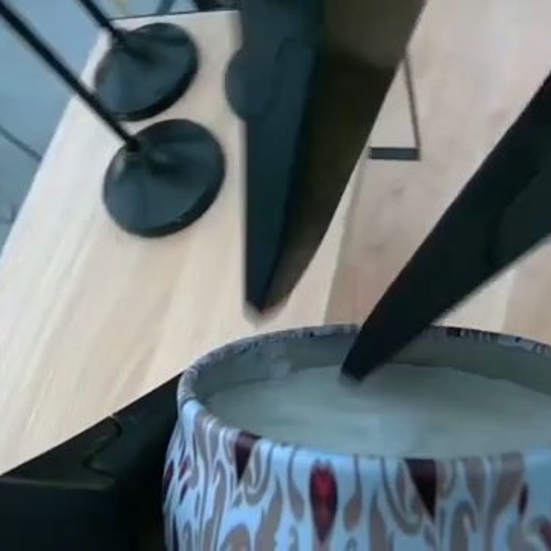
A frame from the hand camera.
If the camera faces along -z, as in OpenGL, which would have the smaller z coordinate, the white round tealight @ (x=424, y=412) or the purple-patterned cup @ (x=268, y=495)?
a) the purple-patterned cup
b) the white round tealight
b
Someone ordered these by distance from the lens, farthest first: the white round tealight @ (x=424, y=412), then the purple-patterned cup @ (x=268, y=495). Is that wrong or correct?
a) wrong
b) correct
b
